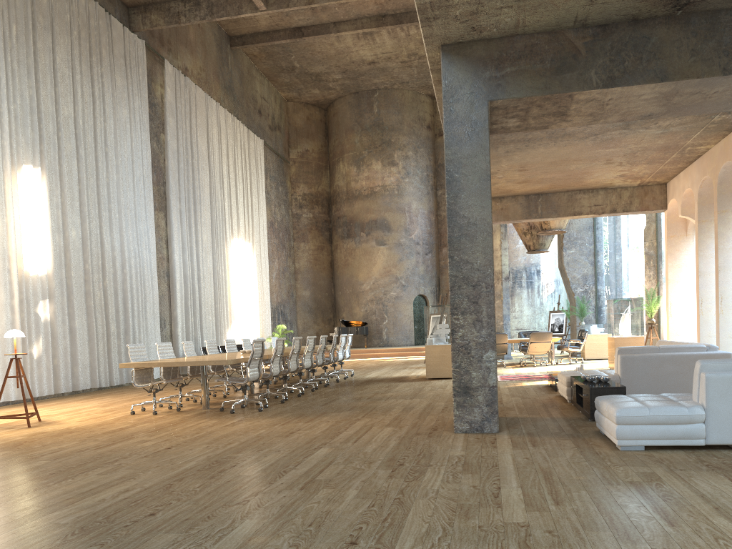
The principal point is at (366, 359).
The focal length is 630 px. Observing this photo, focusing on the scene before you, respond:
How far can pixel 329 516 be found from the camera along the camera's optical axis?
365 cm

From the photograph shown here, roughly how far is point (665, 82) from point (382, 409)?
4.94 meters

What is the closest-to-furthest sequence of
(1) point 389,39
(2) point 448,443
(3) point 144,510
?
(3) point 144,510, (2) point 448,443, (1) point 389,39

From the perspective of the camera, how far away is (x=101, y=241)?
14000 mm

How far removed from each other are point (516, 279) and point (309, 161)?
35.6ft

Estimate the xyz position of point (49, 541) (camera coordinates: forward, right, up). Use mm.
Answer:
(3402, -1713, -986)

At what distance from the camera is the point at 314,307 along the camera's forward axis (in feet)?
95.4

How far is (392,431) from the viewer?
6639 millimetres

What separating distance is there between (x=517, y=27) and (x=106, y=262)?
36.0 ft

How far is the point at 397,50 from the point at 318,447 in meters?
21.7

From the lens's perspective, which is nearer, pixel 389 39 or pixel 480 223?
pixel 480 223

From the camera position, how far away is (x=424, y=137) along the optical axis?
1105 inches

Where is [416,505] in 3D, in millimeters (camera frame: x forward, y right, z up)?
(3800, 305, -885)

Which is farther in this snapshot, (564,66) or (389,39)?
(389,39)

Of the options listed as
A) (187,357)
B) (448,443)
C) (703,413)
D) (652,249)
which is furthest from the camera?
(652,249)

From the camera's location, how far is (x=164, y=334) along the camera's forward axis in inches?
665

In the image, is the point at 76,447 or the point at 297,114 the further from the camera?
the point at 297,114

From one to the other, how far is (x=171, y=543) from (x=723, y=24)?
6329 millimetres

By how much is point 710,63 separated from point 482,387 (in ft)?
11.9

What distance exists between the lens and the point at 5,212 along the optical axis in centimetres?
1124

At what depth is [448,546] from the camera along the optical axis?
3069 millimetres

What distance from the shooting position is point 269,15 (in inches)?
813

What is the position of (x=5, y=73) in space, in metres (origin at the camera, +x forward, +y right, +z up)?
(11.21, -6.44, 5.11)
